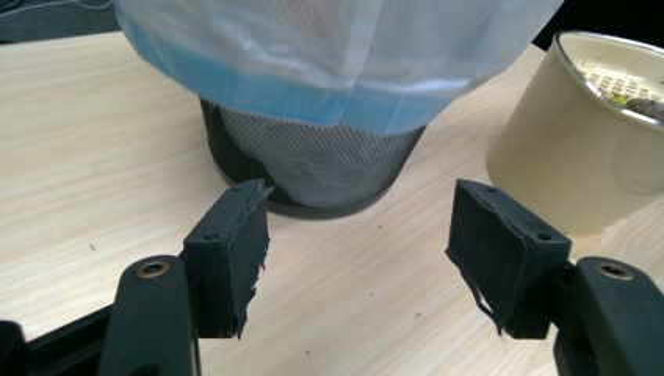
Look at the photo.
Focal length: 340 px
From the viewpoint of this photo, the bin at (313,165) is 251 mm away.
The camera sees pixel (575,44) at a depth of 318 mm.
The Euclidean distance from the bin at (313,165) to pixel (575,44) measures 278 mm.
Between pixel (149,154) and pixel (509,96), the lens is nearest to pixel (149,154).
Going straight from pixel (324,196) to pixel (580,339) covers 217 mm.
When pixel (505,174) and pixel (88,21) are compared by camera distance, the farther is pixel (88,21).
